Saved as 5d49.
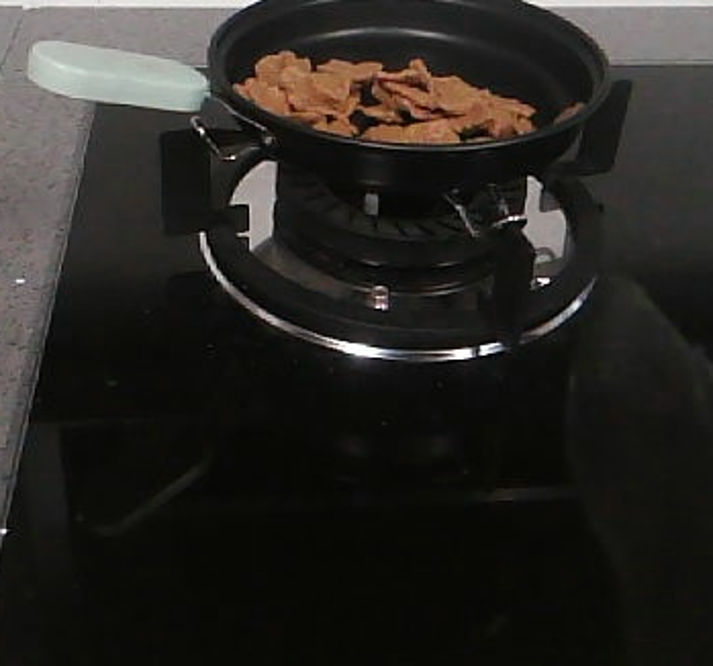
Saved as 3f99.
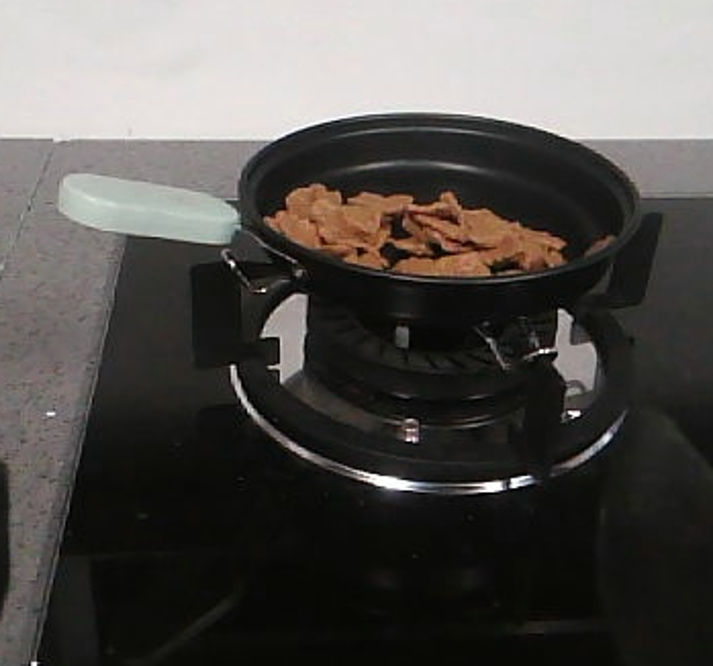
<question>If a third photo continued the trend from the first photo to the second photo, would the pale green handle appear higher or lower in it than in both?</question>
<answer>lower</answer>
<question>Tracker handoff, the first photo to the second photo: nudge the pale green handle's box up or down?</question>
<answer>down</answer>
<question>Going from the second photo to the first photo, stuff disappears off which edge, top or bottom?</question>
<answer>top</answer>
